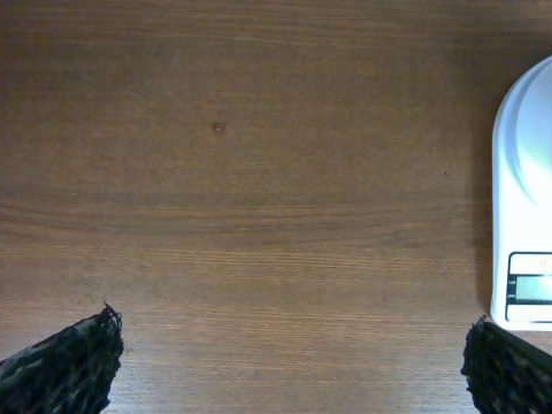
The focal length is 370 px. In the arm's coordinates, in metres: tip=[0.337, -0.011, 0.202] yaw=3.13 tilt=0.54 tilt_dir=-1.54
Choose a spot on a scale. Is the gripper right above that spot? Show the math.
Scale: pixel (529, 173)
Spot straight below the gripper: (303, 270)
Error right in the image ≈ 0.167 m
Error up in the image ≈ 0.077 m
Image right, in the arm's axes = (cos(yaw), sin(yaw)) = (cos(3.13), sin(3.13)) = (-1.000, 0.012)
Image up, in the arm's axes = (-sin(yaw), cos(yaw)) = (-0.012, -1.000)
Move = error right × image right + error up × image up = 0.167 × (-1.000, 0.012) + 0.077 × (-0.012, -1.000) = (-0.168, -0.075) m
Target = tip + move = (0.337, -0.011) + (-0.168, -0.075) = (0.169, -0.086) m
Length of the move = √((-0.168)² + (-0.075)²) = 0.184 m
Lined up (within 0.02 m)? 0.184 ≥ 0.02, so no
